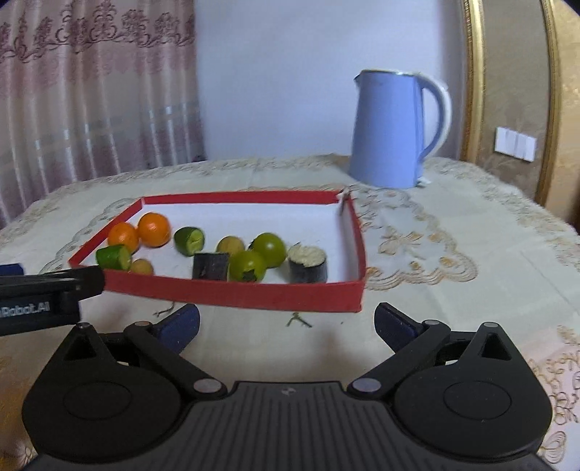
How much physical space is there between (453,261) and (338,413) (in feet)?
0.979

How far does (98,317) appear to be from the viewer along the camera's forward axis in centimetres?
21.2

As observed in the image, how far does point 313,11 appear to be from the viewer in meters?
0.824

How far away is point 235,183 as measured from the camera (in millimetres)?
521

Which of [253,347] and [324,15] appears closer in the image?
[253,347]

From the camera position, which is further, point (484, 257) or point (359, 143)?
point (359, 143)

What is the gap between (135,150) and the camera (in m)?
0.998

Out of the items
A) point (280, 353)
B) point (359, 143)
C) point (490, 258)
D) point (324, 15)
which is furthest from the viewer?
point (324, 15)

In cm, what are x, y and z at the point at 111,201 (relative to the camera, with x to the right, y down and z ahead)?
(-37.2, -8.3, 48.3)

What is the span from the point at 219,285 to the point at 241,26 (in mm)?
1280

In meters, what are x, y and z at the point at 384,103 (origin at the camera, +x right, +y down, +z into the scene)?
(0.177, -0.251, 0.427)

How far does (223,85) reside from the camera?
1.150 m

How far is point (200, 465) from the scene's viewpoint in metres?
0.033

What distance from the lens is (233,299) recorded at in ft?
0.732

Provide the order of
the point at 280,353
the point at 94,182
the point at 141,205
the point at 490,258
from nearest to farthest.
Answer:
the point at 280,353, the point at 490,258, the point at 141,205, the point at 94,182

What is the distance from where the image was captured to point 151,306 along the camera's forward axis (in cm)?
23.1

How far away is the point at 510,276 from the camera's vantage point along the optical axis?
245 mm

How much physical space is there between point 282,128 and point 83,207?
0.929m

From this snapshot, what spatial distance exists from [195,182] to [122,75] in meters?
0.787

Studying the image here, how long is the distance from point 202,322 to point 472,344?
0.669 feet

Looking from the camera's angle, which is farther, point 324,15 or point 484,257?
point 324,15

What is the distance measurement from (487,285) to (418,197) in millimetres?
248

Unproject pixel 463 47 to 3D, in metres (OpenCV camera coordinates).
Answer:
(0.624, -0.685, 0.618)
